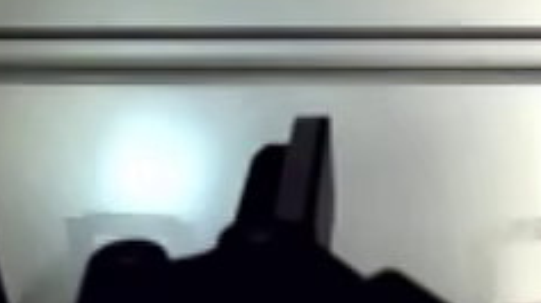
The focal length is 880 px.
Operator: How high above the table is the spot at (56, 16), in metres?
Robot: 0.000
